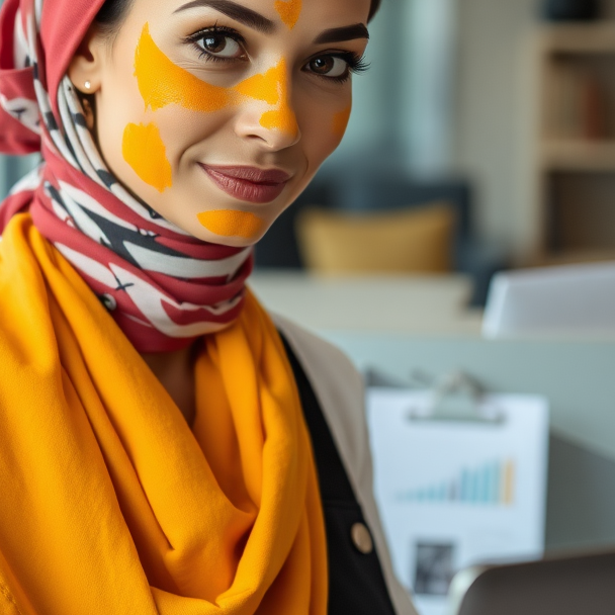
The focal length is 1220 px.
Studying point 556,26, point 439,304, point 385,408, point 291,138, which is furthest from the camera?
point 556,26

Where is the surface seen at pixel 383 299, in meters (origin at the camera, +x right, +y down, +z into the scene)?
(0.12, -0.01, 1.90)

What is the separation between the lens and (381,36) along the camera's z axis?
6.09 m

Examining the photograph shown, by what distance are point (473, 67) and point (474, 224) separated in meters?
0.78

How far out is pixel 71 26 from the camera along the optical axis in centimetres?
90

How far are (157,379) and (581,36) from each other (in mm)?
4728

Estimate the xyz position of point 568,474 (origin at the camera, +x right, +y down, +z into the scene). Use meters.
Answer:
(0.32, 0.21, 1.54)

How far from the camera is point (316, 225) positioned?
179 inches

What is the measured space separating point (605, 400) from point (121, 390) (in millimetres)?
790

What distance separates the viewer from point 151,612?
85 cm

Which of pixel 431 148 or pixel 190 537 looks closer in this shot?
pixel 190 537

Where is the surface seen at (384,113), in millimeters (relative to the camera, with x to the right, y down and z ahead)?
(391, -981, 6164)

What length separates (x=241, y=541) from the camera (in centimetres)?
96

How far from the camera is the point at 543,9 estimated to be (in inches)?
215

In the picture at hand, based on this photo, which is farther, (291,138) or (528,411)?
(528,411)

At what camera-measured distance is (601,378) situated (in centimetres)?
152

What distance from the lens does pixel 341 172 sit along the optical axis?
6097mm

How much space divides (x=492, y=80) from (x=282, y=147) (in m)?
5.37

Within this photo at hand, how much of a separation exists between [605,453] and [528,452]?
4.0 inches

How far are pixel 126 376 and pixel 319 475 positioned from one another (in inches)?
9.4

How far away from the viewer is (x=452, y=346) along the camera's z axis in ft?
5.03

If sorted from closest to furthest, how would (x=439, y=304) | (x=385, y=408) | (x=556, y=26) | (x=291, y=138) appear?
1. (x=291, y=138)
2. (x=385, y=408)
3. (x=439, y=304)
4. (x=556, y=26)
